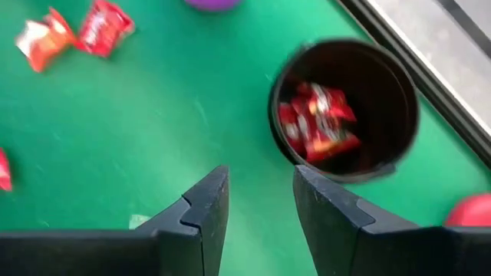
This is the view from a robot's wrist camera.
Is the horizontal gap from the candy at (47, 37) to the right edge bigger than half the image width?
yes

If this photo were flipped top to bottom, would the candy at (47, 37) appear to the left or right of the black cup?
left

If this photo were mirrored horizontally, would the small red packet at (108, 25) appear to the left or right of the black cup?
right

